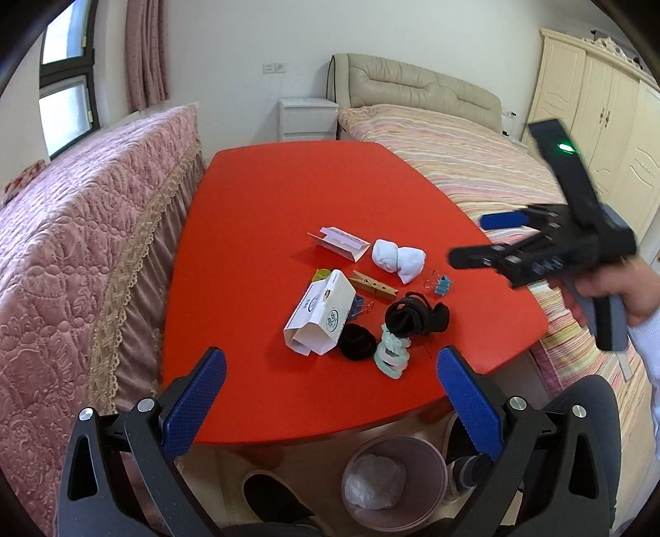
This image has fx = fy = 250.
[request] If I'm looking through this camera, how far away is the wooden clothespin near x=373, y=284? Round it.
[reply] 30 cm
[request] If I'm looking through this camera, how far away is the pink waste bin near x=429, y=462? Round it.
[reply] 40 cm
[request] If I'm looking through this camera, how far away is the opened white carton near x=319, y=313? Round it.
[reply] 21 cm
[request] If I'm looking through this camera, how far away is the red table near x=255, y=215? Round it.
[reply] 40 cm
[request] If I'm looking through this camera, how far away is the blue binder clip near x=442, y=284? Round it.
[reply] 30 cm
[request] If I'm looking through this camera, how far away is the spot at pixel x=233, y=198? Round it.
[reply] 44 cm
